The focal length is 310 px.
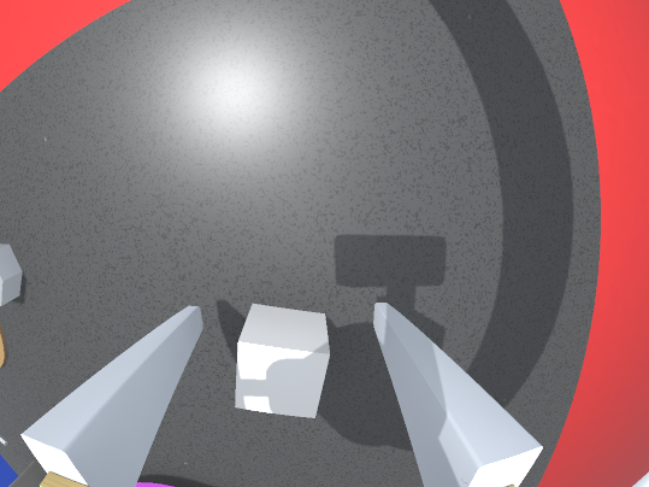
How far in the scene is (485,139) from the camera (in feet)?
0.47

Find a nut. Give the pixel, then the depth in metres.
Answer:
[3, 271], 0.126 metres

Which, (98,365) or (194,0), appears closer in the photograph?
(194,0)

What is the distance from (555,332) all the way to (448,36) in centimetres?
20.0

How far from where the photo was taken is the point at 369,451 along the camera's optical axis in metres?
0.19

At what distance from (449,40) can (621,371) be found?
2067mm

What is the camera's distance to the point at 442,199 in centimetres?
14.9

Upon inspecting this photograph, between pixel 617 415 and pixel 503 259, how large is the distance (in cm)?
242.7

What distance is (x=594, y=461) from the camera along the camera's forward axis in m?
1.35

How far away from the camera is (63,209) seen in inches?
5.40

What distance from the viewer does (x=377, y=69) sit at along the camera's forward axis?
5.22 inches

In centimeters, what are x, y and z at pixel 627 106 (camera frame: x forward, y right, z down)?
(77.4, 125.1, -57.4)

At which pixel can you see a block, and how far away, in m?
(282, 361), 0.123 m

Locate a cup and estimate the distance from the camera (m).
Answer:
(36, 477), 0.172 m

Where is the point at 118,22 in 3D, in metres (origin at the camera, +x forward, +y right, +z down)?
(0.115, -0.110, -0.123)

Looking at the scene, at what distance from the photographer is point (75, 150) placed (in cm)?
13.0

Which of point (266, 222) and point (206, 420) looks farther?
point (206, 420)

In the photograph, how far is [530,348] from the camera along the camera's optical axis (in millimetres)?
176

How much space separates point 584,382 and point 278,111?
1.78 m
